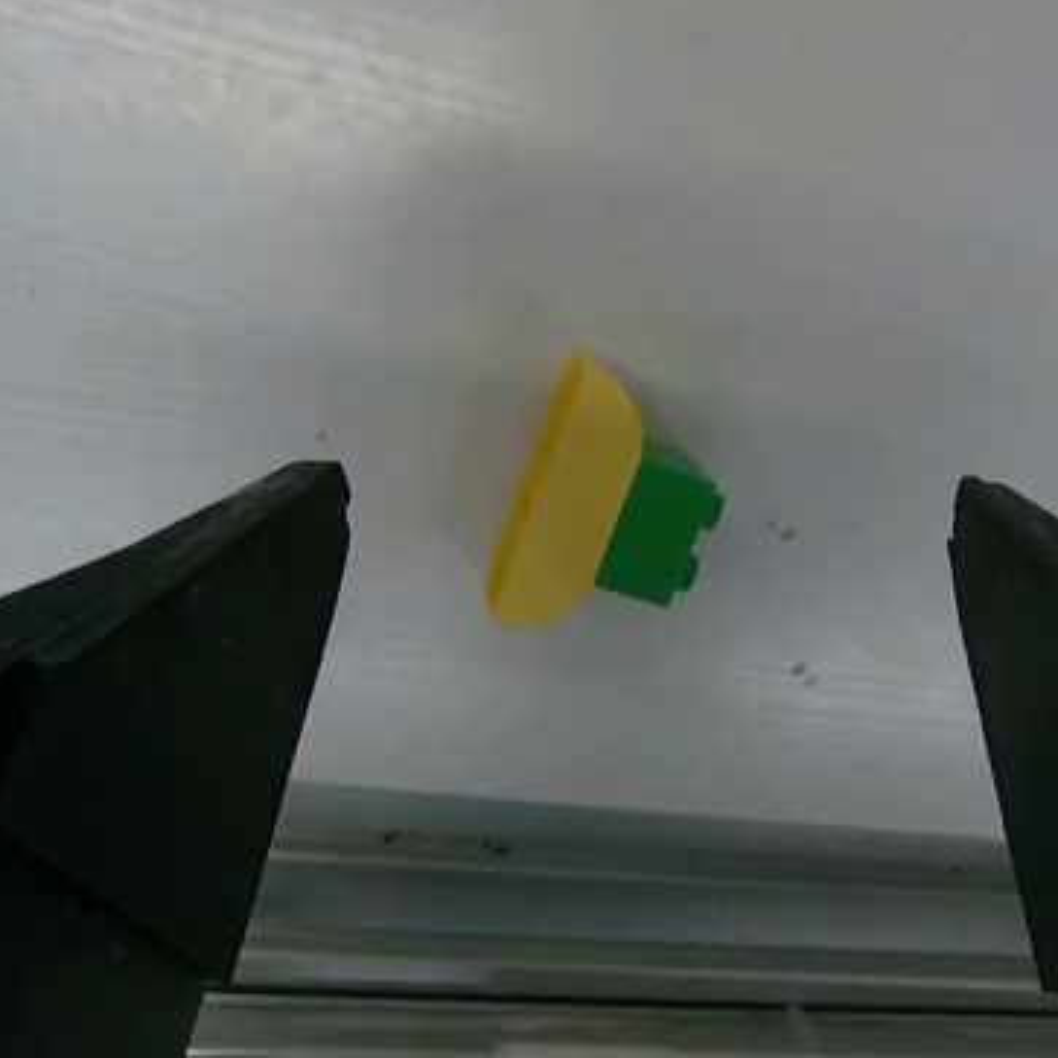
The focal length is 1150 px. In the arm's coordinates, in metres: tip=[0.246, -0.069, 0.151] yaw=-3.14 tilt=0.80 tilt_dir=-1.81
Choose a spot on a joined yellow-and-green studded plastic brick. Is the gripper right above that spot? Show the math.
Joined yellow-and-green studded plastic brick: pixel (601, 508)
Spot straight below the gripper: (532, 374)
Gap right in the image: about 0.012 m
Gap up in the image: about -0.027 m
Image right, in the arm's axes = (cos(yaw), sin(yaw)) = (cos(-3.14), sin(-3.14)) = (-1.000, -0.002)
Image up, in the arm's axes = (-sin(yaw), cos(yaw)) = (0.002, -1.000)
Move = gap right * image right + gap up * image up = 0.012 * (-1.000, -0.002) + (-0.027) * (0.002, -1.000) = (-0.012, 0.027) m
New position = tip + move = (0.246, -0.069) + (-0.012, 0.027) = (0.234, -0.042) m
Distance to move = sqrt((-0.012)^2 + 0.027^2) = 0.030 m
Lined up (within 0.02 m)? 0.030 >= 0.02, so no
